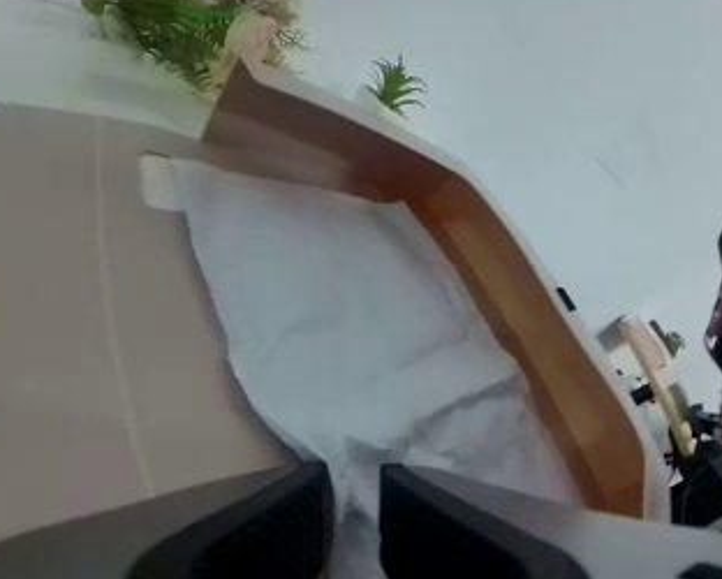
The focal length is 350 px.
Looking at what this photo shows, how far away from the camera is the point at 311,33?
31.1 centimetres

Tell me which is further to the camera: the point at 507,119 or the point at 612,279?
the point at 612,279

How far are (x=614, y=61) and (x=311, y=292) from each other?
568mm

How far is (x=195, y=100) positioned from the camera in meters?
0.200

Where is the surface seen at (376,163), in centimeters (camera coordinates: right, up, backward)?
(1.0, 8.3, -22.3)

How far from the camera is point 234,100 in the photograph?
6.17 inches

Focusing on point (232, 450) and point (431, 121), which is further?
point (431, 121)

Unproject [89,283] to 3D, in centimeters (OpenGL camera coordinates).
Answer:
(-9.2, 0.2, -10.0)

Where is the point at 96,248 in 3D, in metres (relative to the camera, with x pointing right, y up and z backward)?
(-0.096, 0.015, -0.107)

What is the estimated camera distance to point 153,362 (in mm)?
101

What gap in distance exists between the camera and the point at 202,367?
0.112m

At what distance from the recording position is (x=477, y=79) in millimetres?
395

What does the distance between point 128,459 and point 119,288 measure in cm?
5.8

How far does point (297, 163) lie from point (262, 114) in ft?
0.139

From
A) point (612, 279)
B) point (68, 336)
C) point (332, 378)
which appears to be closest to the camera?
point (68, 336)

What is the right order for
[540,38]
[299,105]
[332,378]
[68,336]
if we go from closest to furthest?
[68,336] < [332,378] < [299,105] < [540,38]

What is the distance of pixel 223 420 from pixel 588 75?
0.598 metres

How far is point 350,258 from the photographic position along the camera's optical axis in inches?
7.39

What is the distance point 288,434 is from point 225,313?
5.0cm

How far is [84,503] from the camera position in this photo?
67 mm

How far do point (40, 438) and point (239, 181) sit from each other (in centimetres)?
14.3

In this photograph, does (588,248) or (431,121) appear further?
(588,248)

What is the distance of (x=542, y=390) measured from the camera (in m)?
0.216
